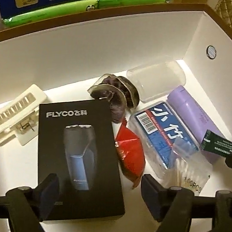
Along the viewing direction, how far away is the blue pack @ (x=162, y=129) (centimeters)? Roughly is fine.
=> 25 cm
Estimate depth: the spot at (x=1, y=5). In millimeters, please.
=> 216 mm
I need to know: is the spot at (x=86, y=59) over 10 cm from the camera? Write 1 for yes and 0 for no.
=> 1
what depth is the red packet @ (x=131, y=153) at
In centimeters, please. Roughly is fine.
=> 22 cm
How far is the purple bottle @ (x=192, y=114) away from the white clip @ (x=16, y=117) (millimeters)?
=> 218 mm
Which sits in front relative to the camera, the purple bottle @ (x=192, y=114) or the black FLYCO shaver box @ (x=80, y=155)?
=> The black FLYCO shaver box
